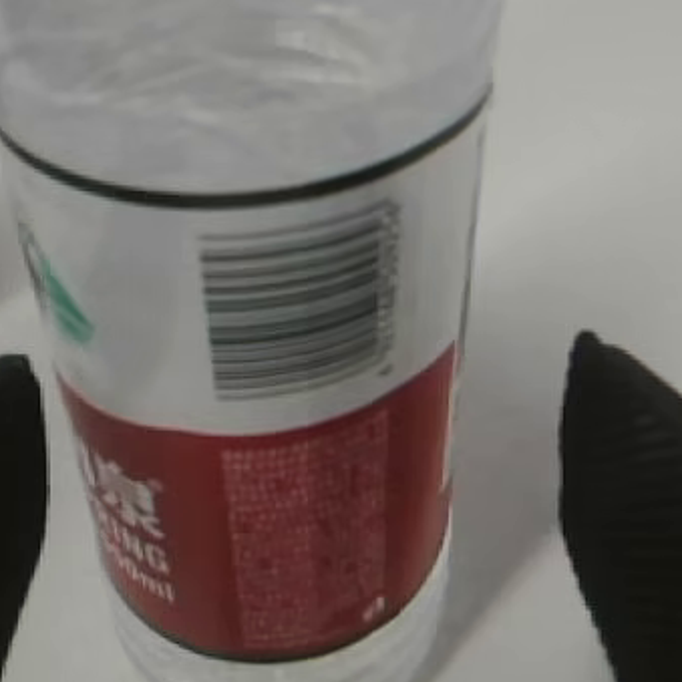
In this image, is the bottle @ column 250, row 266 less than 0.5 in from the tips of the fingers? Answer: no
